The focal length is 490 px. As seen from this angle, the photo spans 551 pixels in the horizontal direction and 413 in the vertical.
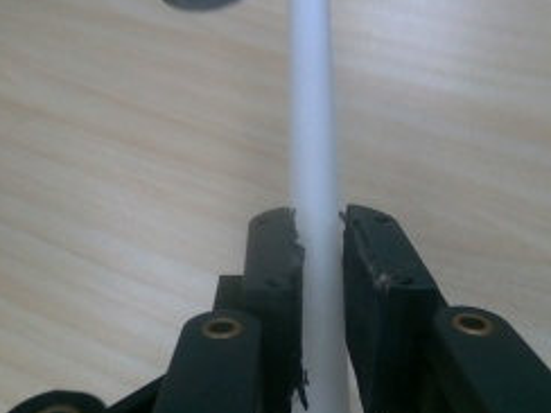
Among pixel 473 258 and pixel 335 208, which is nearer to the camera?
pixel 335 208

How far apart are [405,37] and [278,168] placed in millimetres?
84

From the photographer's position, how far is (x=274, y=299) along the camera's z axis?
7.5 cm

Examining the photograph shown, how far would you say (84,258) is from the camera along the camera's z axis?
0.17 metres

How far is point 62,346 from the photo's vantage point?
151mm

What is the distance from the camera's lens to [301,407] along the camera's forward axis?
0.279 feet

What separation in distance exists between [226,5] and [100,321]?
6.10 inches

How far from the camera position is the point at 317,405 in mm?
85

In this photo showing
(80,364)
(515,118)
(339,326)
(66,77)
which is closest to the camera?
(339,326)

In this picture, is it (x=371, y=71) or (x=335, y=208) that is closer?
(x=335, y=208)

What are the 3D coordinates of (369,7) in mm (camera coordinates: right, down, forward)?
(41, -88, 218)

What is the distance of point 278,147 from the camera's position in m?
0.18

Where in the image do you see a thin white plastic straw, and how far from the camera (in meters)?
(315,111), 0.123 meters

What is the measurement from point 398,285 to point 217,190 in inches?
4.33

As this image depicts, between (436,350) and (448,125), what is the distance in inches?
5.15

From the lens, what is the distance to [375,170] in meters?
0.17

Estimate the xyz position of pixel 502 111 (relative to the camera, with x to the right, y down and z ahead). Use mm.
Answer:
(85, -36, 184)

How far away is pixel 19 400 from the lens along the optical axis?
14.3cm
